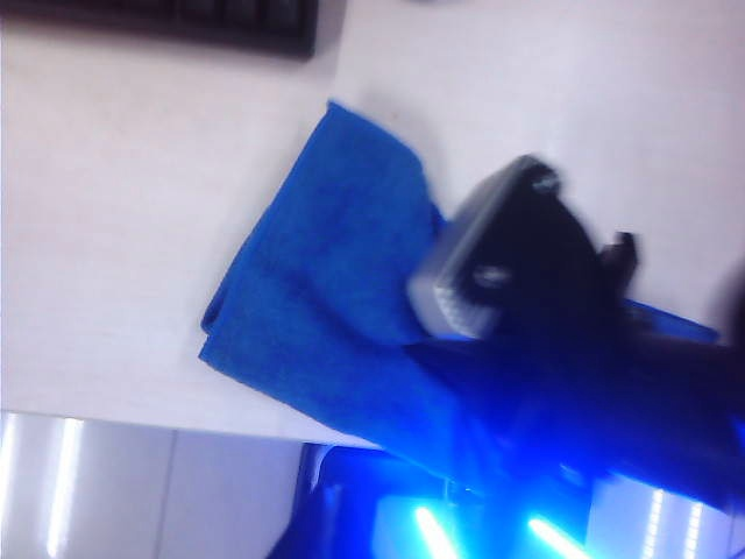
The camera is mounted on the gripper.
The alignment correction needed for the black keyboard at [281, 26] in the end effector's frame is 4.2 cm left and 6.3 cm up.
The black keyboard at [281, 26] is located 23.3 cm from the end effector's fingertips.
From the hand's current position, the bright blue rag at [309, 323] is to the left.
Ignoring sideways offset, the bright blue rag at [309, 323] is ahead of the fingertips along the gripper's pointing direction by 16.3 cm.
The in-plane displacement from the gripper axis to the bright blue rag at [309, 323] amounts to 3.0 cm left and 7.2 cm down.
